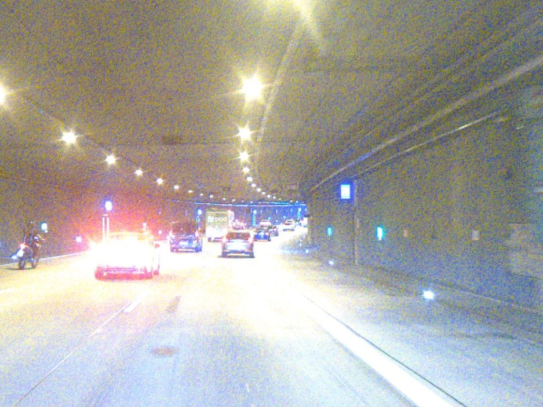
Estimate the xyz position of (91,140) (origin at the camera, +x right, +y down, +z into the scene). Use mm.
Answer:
(-7076, -2340, 36451)

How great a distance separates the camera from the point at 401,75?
23774mm

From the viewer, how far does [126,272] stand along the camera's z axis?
90.9ft

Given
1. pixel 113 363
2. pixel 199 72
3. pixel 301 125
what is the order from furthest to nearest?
pixel 301 125 → pixel 199 72 → pixel 113 363

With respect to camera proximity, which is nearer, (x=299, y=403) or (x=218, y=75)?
(x=299, y=403)

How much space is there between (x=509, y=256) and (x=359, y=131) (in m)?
17.9

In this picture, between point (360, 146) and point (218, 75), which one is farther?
point (360, 146)

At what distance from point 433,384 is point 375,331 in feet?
16.4

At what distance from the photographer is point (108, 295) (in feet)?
70.2

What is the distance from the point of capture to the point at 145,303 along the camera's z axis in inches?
746

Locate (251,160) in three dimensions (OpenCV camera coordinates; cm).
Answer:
(-109, -229, 5188)

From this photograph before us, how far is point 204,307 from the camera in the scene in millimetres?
18462

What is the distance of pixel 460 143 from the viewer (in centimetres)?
2193

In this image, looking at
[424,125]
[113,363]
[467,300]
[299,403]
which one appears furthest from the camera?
[424,125]

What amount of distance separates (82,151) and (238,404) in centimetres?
3599

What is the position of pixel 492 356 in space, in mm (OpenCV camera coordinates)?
(2788, 1846, 11964)

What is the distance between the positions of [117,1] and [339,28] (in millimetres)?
4022

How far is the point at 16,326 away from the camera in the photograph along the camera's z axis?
14.3 m

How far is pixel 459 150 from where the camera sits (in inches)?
863

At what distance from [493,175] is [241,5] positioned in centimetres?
665

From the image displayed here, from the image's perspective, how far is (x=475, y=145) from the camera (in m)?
20.7

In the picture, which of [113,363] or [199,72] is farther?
[199,72]

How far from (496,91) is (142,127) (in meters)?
18.0
